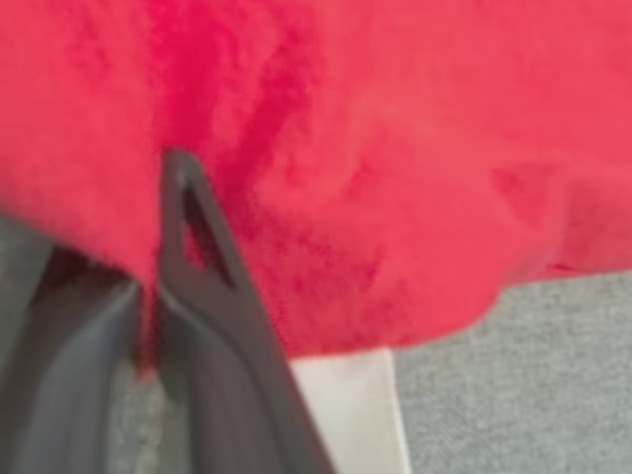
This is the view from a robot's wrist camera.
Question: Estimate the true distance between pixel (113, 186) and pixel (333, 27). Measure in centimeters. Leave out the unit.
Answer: 4.2

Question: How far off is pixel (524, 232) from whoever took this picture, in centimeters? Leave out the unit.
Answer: 13.0

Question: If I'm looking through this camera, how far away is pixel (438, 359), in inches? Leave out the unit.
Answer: 5.2

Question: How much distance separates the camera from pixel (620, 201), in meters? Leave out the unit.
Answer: 0.150

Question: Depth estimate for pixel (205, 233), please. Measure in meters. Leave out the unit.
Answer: 0.090

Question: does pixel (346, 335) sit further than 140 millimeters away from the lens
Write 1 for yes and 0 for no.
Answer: 0

